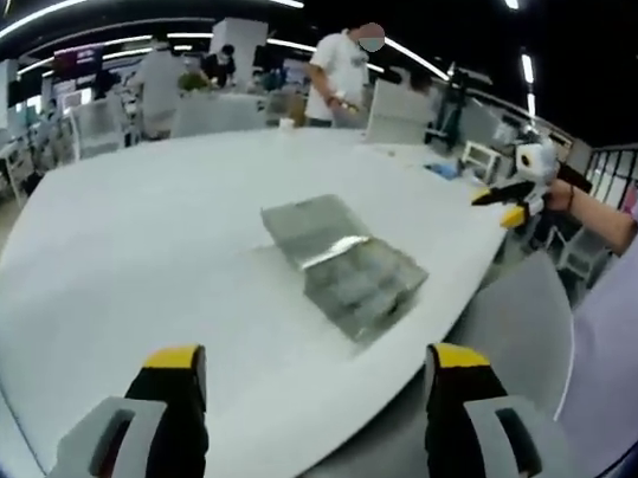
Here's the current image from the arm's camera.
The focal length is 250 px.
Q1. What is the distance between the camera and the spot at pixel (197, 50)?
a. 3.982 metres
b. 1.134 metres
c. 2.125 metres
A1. a

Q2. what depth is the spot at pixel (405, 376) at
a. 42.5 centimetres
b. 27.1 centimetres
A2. b

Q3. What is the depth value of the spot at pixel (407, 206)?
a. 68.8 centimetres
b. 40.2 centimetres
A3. a

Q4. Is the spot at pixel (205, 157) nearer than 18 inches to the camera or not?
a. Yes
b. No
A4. b

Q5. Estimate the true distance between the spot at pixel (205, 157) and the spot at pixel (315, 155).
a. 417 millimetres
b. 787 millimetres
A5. a

